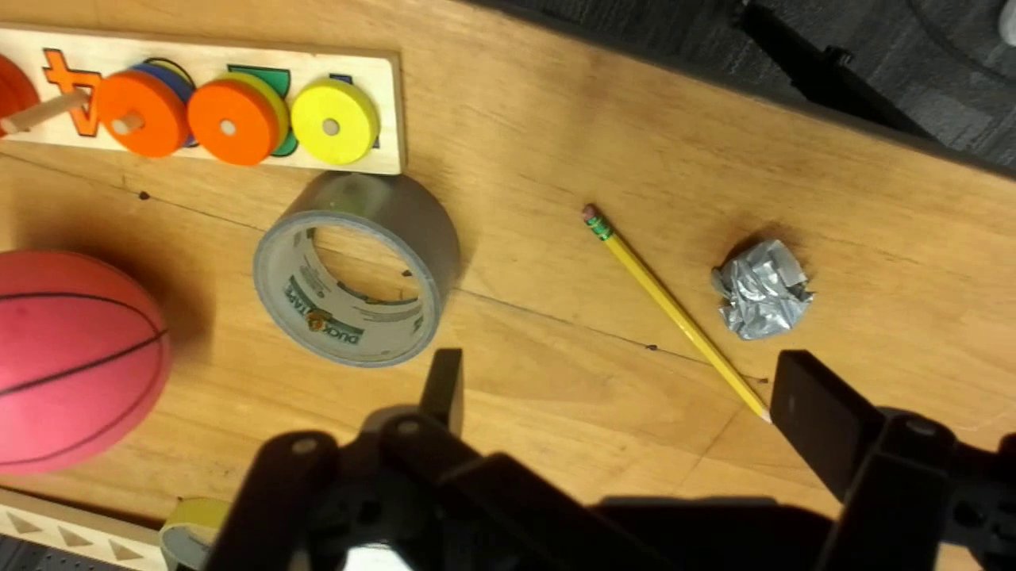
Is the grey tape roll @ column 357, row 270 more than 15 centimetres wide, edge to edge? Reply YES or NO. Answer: NO
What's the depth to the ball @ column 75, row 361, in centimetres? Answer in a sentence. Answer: The z-distance from the camera to the ball @ column 75, row 361 is 27.0 centimetres.
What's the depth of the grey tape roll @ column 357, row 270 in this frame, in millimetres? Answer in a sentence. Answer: From the lens, the grey tape roll @ column 357, row 270 is about 325 millimetres away.
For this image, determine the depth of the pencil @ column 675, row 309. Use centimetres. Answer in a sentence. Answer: In camera coordinates, the pencil @ column 675, row 309 has a depth of 30.6 centimetres.
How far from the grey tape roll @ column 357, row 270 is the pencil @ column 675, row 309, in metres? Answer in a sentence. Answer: Taking depth into account, the pencil @ column 675, row 309 and the grey tape roll @ column 357, row 270 are 0.174 metres apart.
